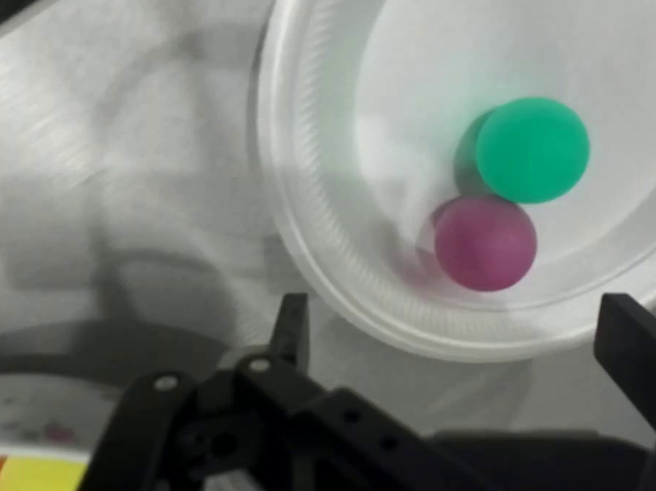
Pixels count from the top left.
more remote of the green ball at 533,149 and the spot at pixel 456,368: The spot at pixel 456,368
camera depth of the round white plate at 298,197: 7.6 in
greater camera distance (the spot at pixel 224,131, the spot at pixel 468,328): The spot at pixel 468,328
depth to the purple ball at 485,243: 7.9 in
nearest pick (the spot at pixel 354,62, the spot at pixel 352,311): The spot at pixel 354,62
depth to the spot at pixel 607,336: 5.9 in
